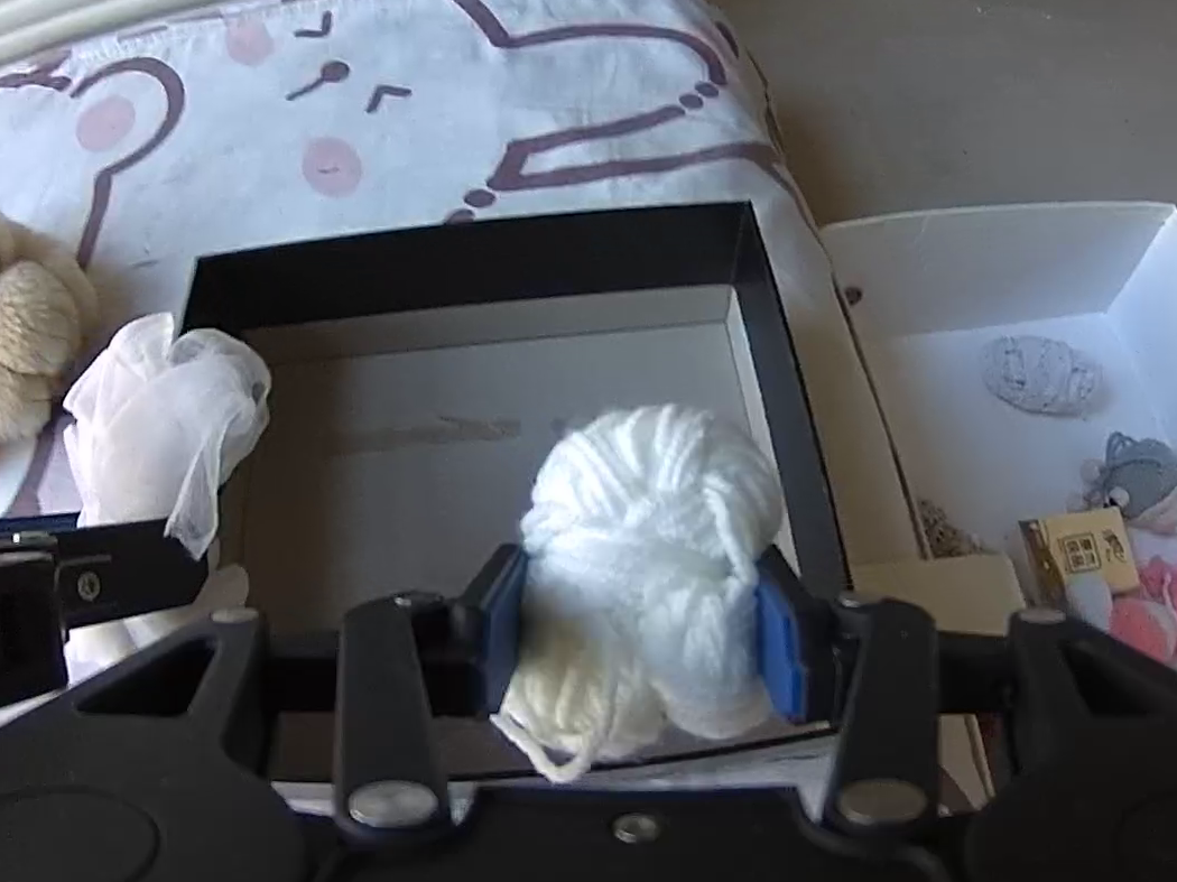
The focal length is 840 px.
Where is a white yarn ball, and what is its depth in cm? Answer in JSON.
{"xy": [648, 523], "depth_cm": 12.8}
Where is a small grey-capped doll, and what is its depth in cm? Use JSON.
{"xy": [1140, 479], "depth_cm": 44.0}
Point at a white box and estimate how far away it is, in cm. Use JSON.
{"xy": [1121, 281], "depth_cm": 51.1}
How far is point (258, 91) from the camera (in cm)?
41.4
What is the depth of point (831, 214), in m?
0.60
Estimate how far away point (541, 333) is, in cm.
31.9
